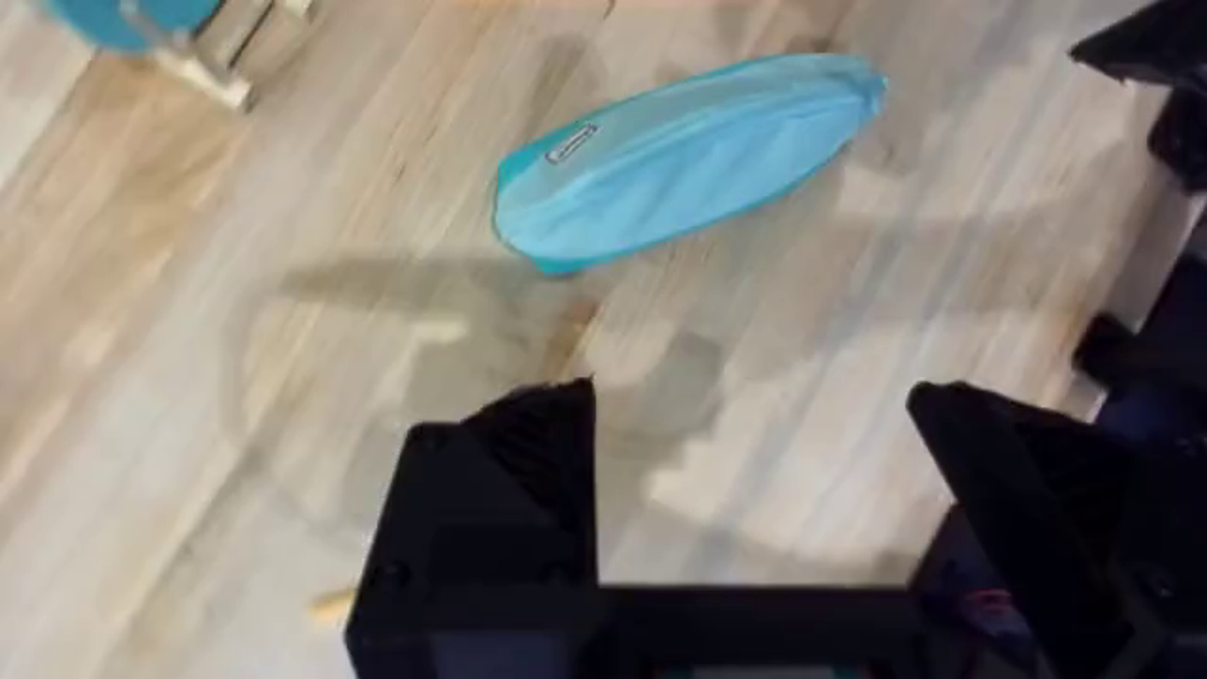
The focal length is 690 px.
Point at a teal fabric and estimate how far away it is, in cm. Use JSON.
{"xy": [693, 151], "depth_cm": 35.5}
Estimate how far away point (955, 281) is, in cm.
48.2
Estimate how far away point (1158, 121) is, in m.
0.505
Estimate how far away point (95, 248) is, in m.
0.384
